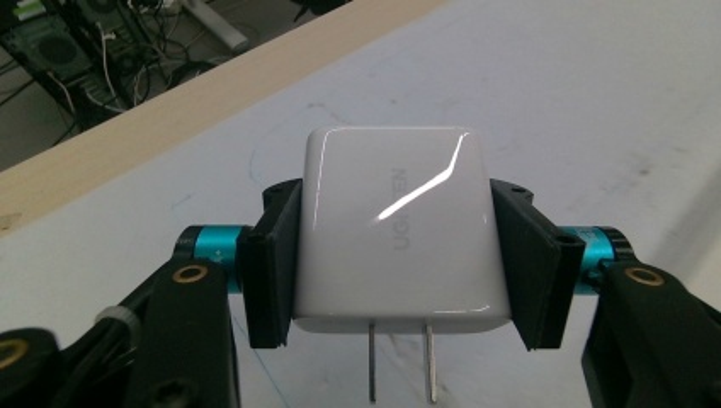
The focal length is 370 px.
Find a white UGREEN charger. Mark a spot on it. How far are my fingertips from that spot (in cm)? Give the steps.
Where the fingertips would meet: at (392, 228), depth ≈ 11.4 cm
White UGREEN charger: at (402, 267), depth ≈ 8.7 cm
Ahead = object depth − fingertip depth = 8.7 − 11.4 = -2.7 cm
Right of the fingertips ≈ 0.0 cm
Down from the fingertips ≈ 0.7 cm
Distance = √(ahead² + right² + down²) = √((-2.7)² + 0.0² + 0.7²) = 2.8 cm
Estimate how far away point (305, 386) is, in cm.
17.0
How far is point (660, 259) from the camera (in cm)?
19.1
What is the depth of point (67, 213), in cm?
23.2
